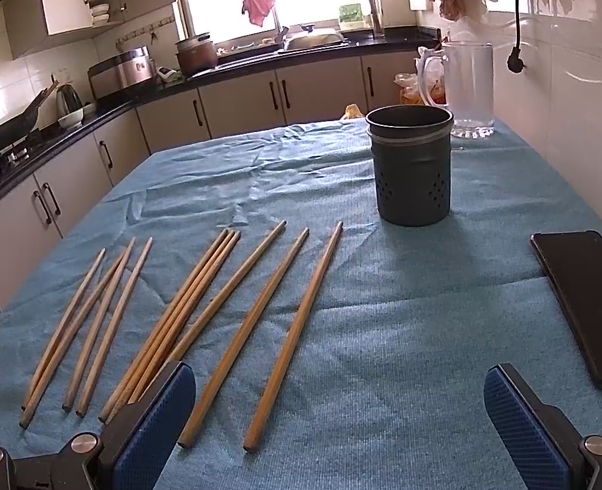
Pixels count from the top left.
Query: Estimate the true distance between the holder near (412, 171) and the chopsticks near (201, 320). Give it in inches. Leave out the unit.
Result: 8.5
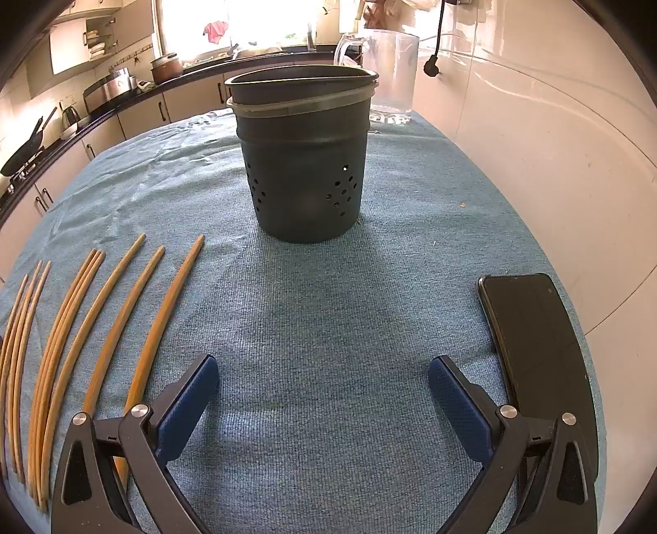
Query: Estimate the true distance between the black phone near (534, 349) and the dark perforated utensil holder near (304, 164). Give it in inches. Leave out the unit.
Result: 5.8
